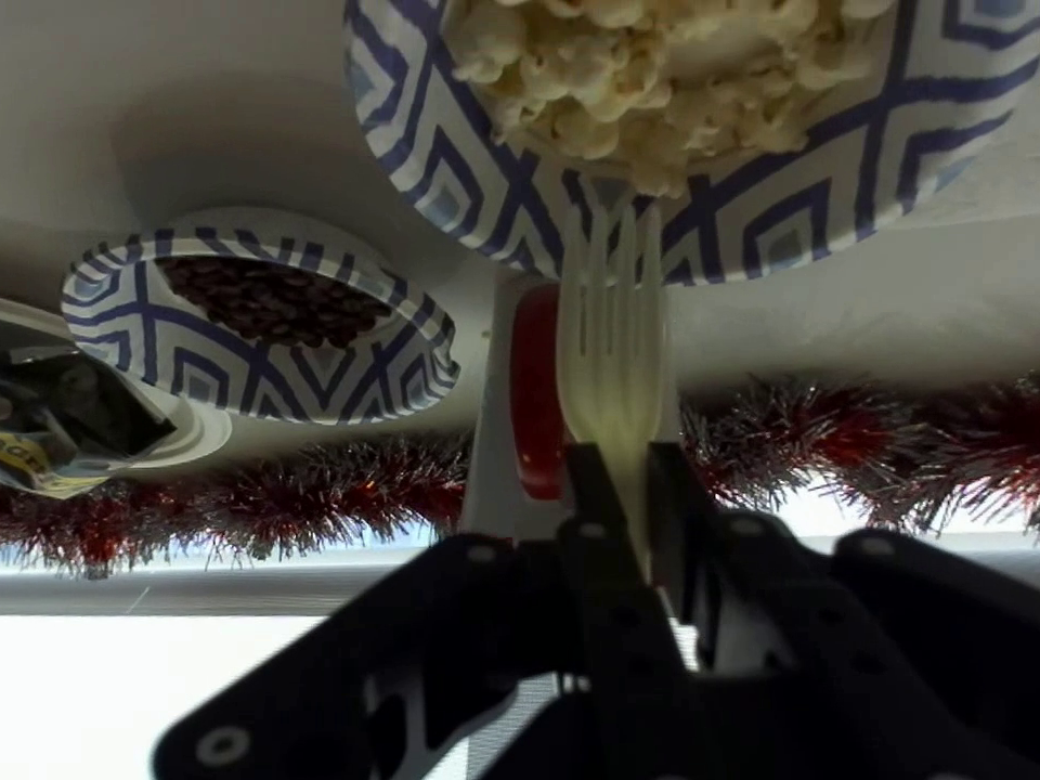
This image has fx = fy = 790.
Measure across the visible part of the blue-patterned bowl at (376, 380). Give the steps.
Physical size ≈ 13.2 cm
Edge pixels: (68, 274), (449, 351)
Size in the image = √((449 − 68)² + (351 − 274)²) = 389 px
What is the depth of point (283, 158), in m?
0.262
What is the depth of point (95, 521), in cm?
60.5
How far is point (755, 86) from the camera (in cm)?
20.9
